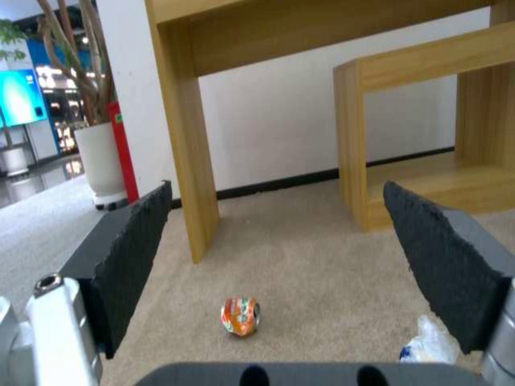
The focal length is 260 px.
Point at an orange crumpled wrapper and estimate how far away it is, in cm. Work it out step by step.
Location: (241, 316)
Edge pixels: (220, 315), (259, 317)
Size in pixels = √((259 - 220)² + (317 - 315)²) = 39 px
Actual size ≈ 9.9 cm
Distance = focal length · actual size / size in pixels = 260 · 9.9 / 39 = 66.0 cm
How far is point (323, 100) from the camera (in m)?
1.429
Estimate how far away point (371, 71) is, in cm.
84.4
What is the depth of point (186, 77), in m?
1.065
